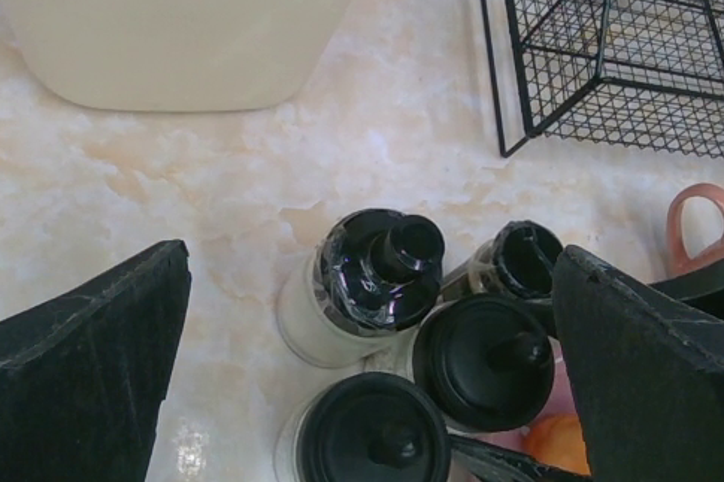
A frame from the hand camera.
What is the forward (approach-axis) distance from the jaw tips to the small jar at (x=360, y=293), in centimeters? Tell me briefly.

About 6.2 centimetres along the axis.

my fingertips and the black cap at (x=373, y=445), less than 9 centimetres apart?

no

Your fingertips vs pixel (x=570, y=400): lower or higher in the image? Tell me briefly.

The fingertips are higher in the image.

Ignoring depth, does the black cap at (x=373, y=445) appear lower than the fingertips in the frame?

Yes.

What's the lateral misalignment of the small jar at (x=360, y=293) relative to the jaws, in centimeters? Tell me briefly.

That's 0.2 centimetres left.

